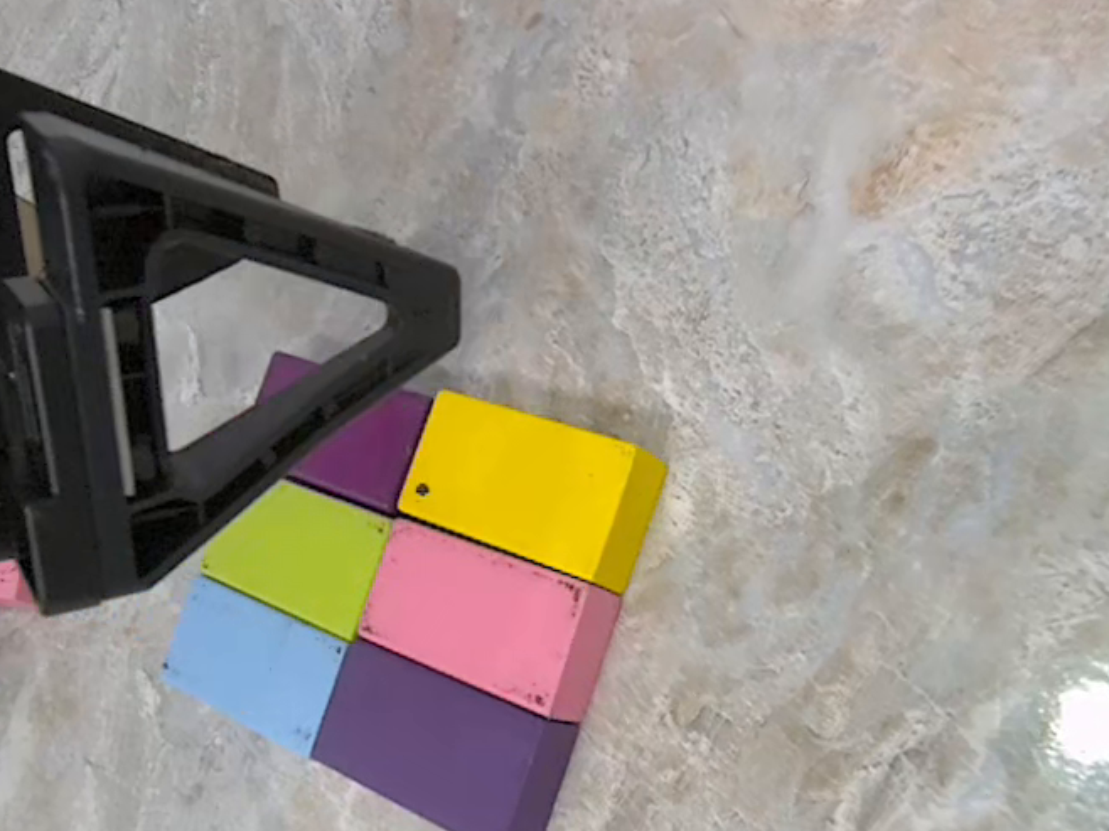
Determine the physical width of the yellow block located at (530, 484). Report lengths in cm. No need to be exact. about 3 cm
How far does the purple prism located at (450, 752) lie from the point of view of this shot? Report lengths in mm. about 256 mm
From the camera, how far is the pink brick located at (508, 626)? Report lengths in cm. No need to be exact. about 26 cm
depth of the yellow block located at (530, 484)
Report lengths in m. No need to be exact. about 0.26 m
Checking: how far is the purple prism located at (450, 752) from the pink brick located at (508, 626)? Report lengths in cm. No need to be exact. about 3 cm
